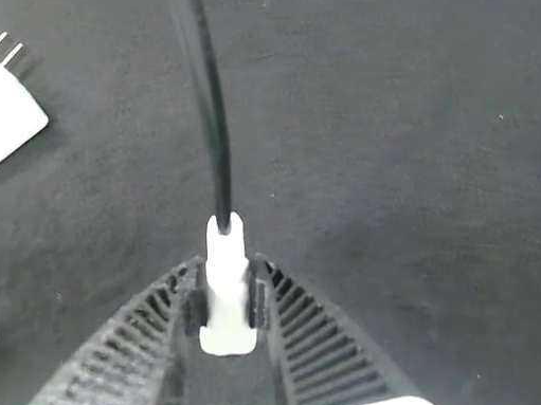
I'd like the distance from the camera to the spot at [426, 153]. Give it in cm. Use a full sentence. The spot at [426, 153] sits 20.5 centimetres from the camera.
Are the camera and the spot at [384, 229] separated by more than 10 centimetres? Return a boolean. True
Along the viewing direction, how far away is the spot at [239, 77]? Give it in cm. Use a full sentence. The camera sees the spot at [239, 77] at a depth of 22.6 centimetres.
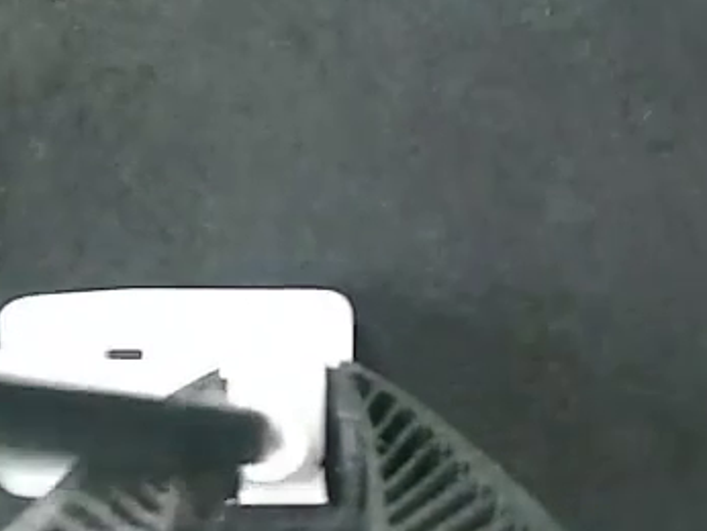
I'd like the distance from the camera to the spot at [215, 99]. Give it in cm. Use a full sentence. The spot at [215, 99] sits 13.2 centimetres from the camera.
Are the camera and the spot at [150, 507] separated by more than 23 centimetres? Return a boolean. False
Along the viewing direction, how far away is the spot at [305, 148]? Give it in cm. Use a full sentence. The camera sees the spot at [305, 148] at a depth of 13.1 centimetres.
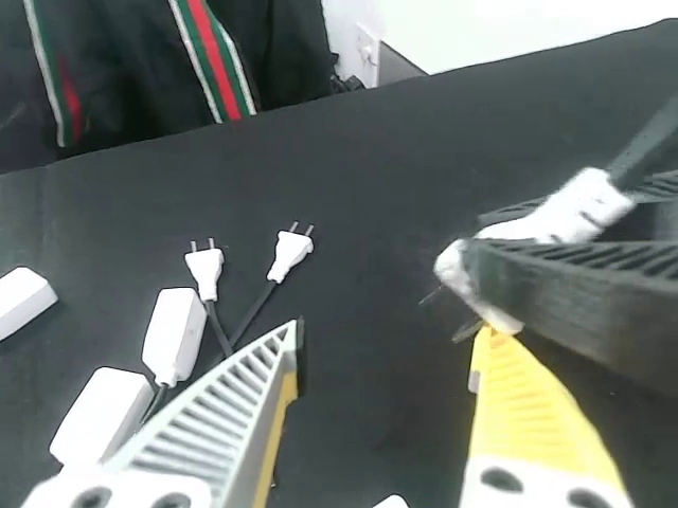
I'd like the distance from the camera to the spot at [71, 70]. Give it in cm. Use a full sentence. The spot at [71, 70] sits 45.4 centimetres from the camera.
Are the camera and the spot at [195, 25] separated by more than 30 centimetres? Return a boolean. True
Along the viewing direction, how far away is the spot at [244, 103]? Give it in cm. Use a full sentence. The camera sees the spot at [244, 103] at a depth of 53.2 centimetres.
